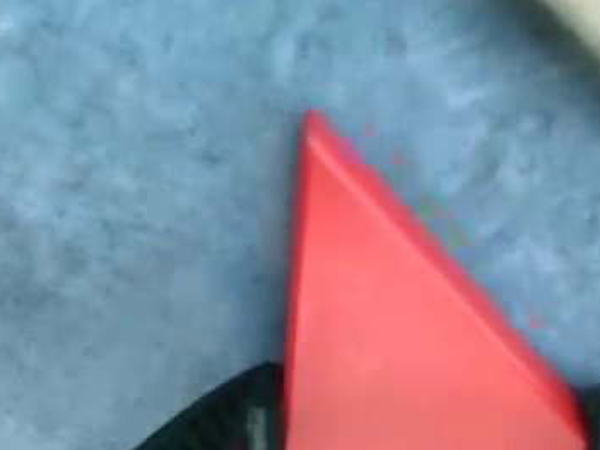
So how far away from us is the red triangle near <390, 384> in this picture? 4.0in
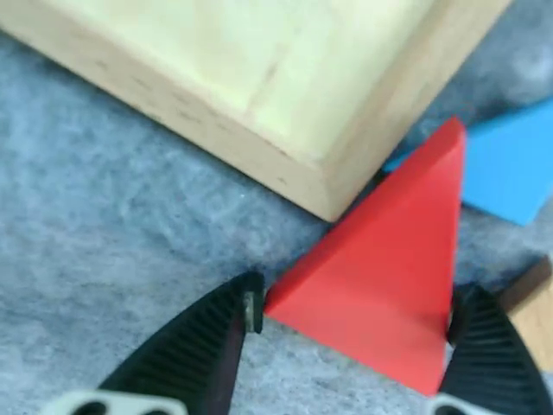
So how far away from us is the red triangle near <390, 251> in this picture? 3.5in
